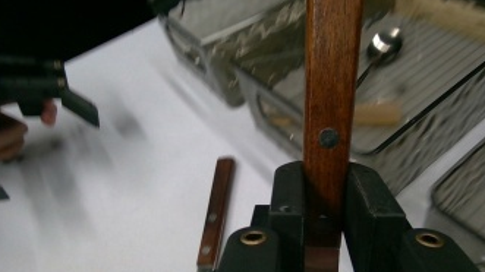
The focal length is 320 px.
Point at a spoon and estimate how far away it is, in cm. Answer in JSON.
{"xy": [387, 41], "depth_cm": 33.0}
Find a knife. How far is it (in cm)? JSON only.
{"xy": [226, 163], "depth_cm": 27.7}
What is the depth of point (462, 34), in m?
0.35
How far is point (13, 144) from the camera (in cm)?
32.5
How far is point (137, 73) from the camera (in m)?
0.42
